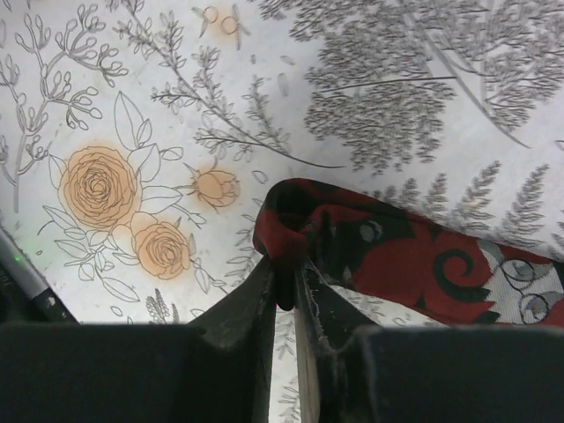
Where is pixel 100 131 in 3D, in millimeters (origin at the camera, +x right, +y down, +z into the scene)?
(-82, -36, 172)

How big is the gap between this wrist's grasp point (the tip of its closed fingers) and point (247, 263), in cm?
2.7

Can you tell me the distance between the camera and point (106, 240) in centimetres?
18.0

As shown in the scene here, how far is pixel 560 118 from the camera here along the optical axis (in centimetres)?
14.2

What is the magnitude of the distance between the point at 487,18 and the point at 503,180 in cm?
6.1

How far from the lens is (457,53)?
144 mm

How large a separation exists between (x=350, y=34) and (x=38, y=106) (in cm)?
14.3

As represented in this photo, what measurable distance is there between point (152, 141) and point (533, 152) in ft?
0.513

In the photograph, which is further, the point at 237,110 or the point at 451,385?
the point at 237,110

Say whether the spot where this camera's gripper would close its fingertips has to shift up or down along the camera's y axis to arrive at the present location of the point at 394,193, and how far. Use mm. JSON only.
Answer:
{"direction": "up", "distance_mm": 27}

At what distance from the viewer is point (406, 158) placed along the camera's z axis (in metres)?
0.153

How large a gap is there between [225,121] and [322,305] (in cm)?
9.9

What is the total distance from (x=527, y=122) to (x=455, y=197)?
3.8 centimetres

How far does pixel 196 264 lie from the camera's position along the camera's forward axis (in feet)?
0.571

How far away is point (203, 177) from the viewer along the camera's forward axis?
168mm

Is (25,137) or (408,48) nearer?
(408,48)

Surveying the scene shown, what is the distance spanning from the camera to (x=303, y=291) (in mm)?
104

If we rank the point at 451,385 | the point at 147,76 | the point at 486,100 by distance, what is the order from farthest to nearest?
the point at 147,76 > the point at 486,100 > the point at 451,385

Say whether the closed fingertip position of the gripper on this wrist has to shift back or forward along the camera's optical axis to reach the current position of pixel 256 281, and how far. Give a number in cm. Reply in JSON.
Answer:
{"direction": "back", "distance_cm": 3.9}

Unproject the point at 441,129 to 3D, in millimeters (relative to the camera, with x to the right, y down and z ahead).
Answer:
(63, -32, 149)

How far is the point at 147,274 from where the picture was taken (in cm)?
17.9

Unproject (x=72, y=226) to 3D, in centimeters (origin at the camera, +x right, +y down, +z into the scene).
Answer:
(-9.9, 0.7, 18.1)

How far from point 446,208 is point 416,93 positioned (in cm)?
4.7

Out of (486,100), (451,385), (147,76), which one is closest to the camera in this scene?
(451,385)

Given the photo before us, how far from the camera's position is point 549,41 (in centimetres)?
13.9

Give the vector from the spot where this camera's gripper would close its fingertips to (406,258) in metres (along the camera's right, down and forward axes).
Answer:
(0.048, -0.001, 0.001)
